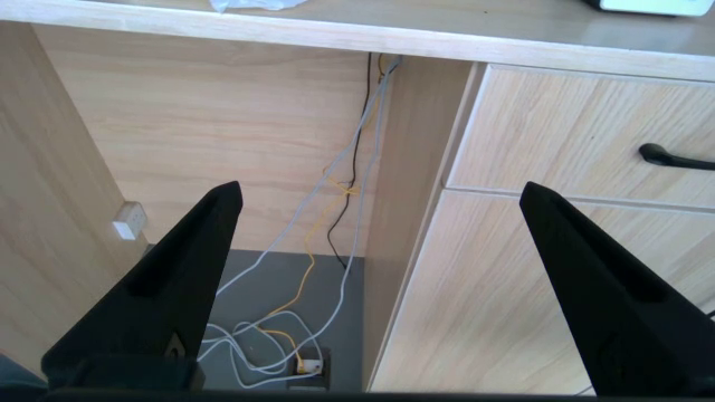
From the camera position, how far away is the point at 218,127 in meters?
0.95

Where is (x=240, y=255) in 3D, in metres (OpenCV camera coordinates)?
(-0.410, 0.156, 1.302)

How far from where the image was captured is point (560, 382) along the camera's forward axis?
70.2 centimetres

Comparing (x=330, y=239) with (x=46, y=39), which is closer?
(x=46, y=39)

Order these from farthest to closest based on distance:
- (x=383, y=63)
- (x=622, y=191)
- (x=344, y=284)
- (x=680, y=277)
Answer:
1. (x=344, y=284)
2. (x=383, y=63)
3. (x=680, y=277)
4. (x=622, y=191)

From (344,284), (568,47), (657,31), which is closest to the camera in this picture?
(568,47)

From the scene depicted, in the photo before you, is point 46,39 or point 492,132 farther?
point 46,39

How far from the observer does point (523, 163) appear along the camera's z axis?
1.006ft

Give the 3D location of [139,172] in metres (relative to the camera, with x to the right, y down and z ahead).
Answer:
(-0.629, -0.107, 1.074)

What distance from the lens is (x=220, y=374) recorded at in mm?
1063

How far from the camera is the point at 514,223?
0.37 metres

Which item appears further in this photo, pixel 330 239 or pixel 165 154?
pixel 330 239

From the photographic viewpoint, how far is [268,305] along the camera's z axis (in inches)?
46.71

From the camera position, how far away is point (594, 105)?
264 millimetres

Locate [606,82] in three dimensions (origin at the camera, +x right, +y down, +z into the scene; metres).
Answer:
(0.162, -0.084, 0.250)

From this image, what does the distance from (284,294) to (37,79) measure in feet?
2.67

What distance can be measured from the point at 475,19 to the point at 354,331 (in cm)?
102.3

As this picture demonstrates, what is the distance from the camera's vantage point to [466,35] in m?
0.23

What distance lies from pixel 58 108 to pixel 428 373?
1001 mm

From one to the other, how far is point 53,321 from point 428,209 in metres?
1.02

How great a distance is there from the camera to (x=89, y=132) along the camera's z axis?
0.98 metres

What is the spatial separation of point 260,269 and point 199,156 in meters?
0.43

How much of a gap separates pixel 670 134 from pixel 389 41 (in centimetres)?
22.1
